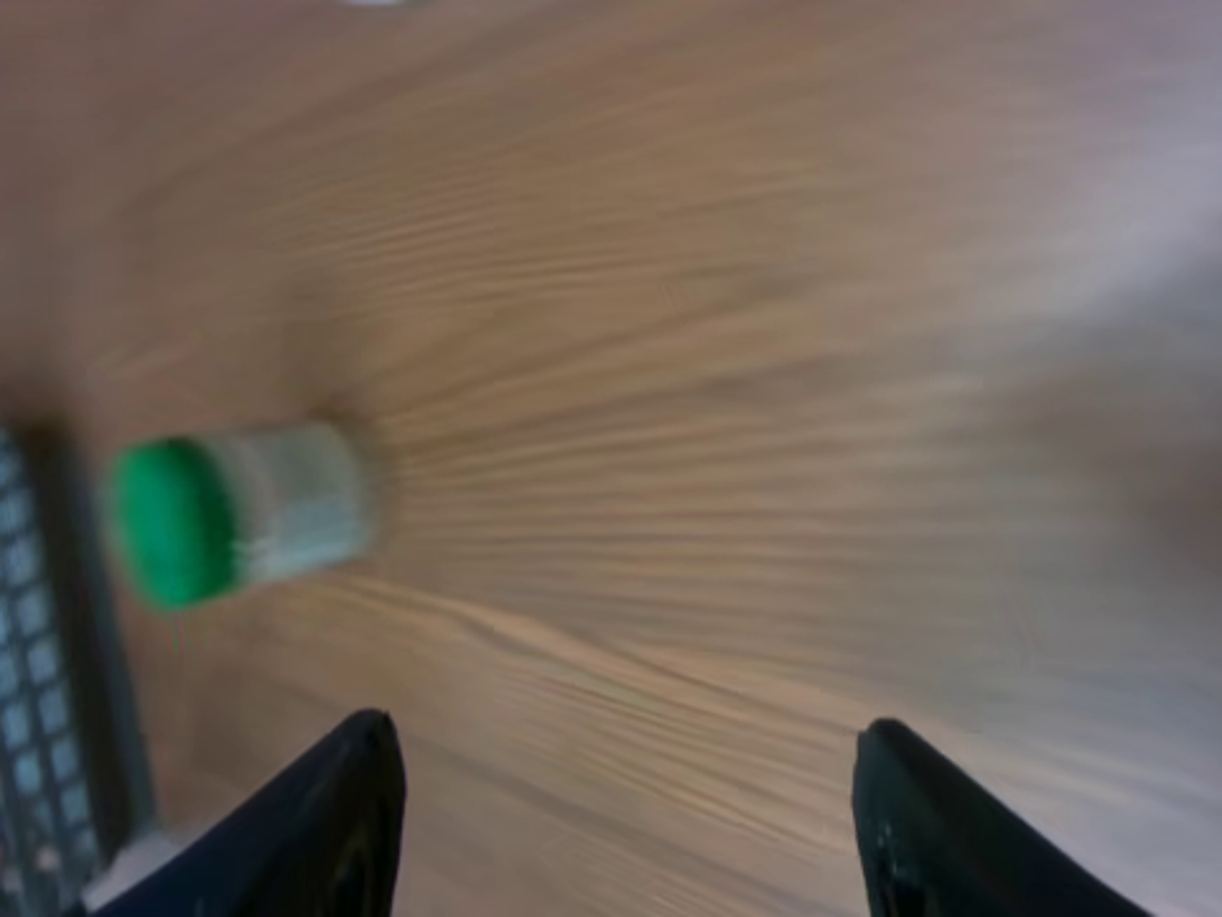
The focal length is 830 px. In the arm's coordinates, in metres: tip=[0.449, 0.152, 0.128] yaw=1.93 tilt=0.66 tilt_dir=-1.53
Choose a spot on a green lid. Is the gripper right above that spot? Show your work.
Green lid: at (174, 500)
Spot straight below the gripper: (977, 497)
Gap right in the image ≈ -0.264 m
Gap up in the image ≈ -0.031 m
Image right, in the arm's axes = (cos(yaw), sin(yaw)) = (cos(1.93), sin(1.93)) = (-0.352, 0.936)
Image up, in the arm's axes = (-sin(yaw), cos(yaw)) = (-0.936, -0.352)
Move = gap right × image right + gap up × image up = -0.264 × (-0.352, 0.936) + (-0.031) × (-0.936, -0.352) = (0.122, -0.236) m
Goal = tip + move = (0.449, 0.152) + (0.122, -0.236) = (0.571, -0.084) m
Length of the move = √(0.122² + (-0.236)²) = 0.266 m
Lined up (within 0.02 m)? 0.266 ≥ 0.02, so no
